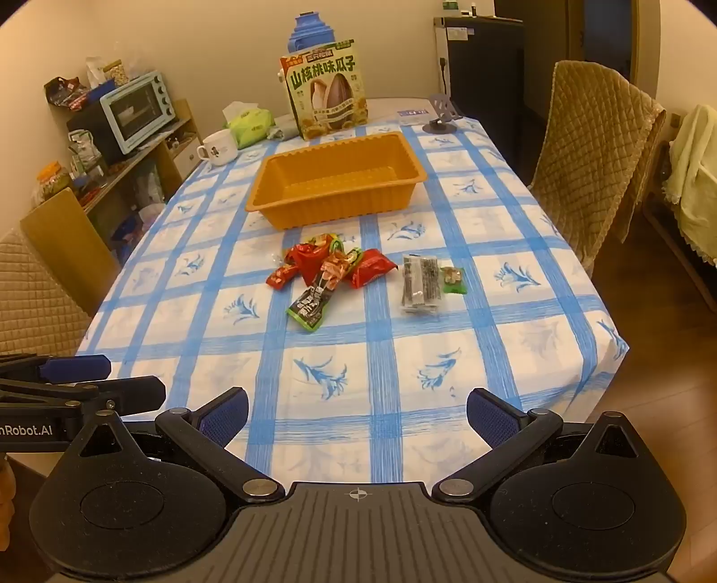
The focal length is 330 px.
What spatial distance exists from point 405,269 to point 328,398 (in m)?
0.177

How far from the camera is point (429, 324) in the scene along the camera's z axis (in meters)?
0.368

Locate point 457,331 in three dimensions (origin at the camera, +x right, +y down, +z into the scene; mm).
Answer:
(108, 23, 355)

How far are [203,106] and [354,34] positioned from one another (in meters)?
0.821

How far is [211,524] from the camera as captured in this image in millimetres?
43

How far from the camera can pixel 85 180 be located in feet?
2.940

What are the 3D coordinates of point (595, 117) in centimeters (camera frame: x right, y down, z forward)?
(66.5, -53.9, 64.1)

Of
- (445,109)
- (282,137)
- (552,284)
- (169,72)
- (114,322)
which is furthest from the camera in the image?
(169,72)

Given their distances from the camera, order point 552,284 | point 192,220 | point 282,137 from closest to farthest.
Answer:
point 552,284
point 192,220
point 282,137

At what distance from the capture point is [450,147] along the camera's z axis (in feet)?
2.143

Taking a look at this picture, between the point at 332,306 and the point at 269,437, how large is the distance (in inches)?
6.79

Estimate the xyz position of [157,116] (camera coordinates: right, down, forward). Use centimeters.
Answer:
(-96.1, -93.2, 119.9)

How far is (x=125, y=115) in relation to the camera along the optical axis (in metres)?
1.002

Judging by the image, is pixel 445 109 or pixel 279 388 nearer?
pixel 279 388

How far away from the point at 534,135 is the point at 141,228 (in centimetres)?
297.7

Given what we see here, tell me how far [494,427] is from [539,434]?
3.4cm

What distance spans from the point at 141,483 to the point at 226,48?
5.680 feet

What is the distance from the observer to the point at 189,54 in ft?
3.601

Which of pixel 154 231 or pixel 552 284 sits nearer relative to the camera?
pixel 552 284

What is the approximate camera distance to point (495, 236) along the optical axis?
44.5 centimetres

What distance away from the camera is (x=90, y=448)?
5.8 centimetres

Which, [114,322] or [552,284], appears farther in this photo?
[114,322]

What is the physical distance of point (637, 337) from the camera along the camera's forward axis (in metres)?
1.058
